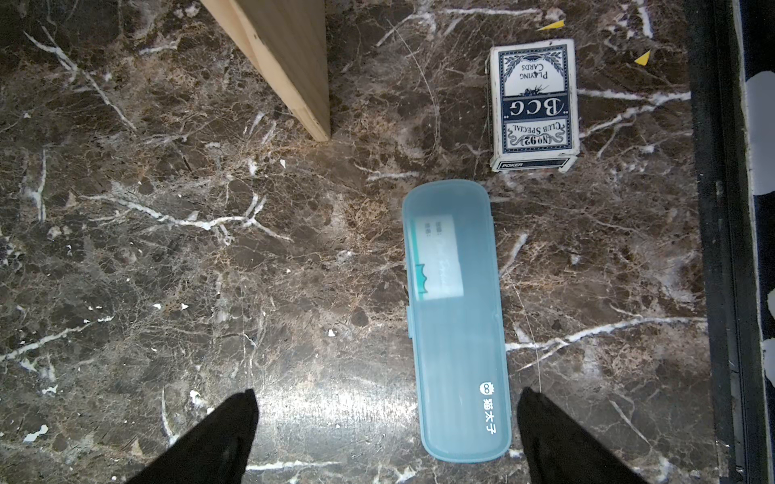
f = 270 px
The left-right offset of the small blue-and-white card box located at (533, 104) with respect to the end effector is twelve centimetres right.
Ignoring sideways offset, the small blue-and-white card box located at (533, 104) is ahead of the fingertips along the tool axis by nineteen centimetres.
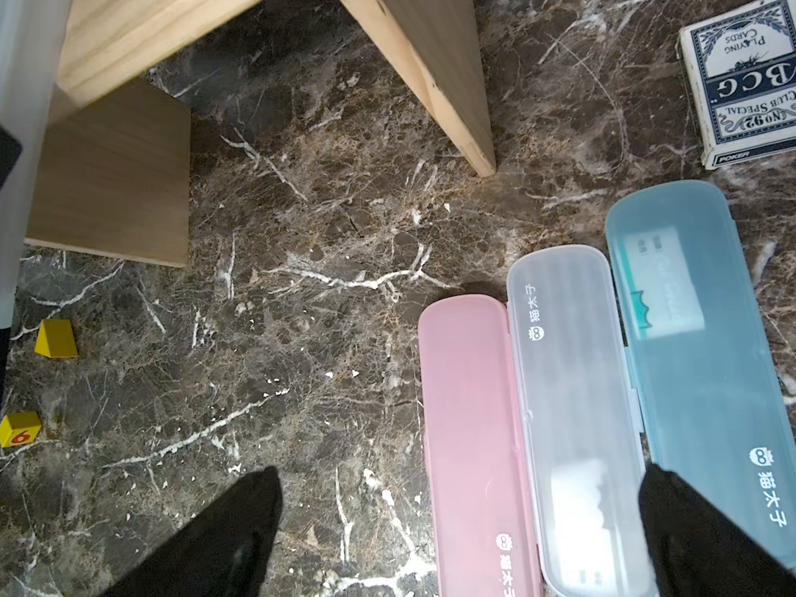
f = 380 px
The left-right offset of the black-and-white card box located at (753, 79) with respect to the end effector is nineteen centimetres right.
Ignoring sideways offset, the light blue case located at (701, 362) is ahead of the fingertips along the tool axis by twelve centimetres.
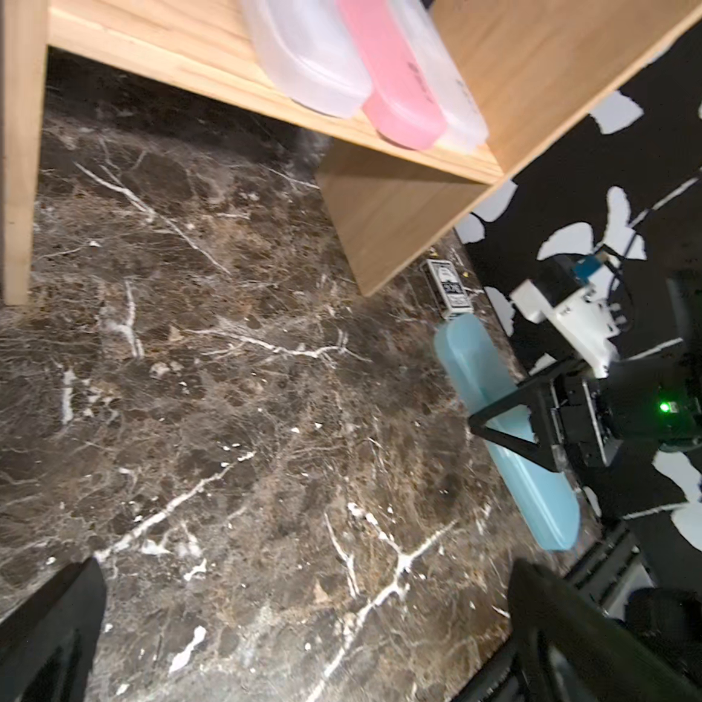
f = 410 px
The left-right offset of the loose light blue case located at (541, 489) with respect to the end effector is nineteen centimetres right.
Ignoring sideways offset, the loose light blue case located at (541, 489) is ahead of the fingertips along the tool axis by twenty centimetres.
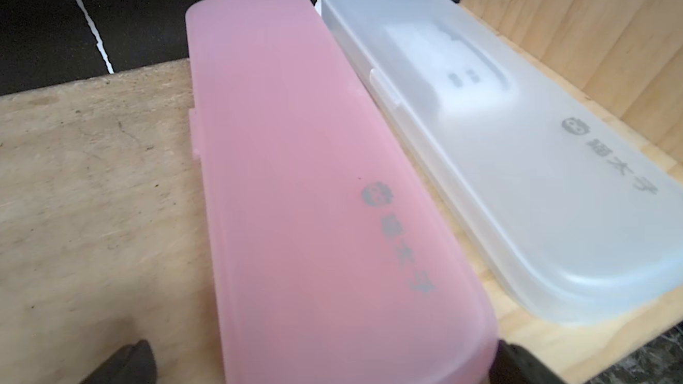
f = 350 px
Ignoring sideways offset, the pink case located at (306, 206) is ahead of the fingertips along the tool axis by three centimetres.
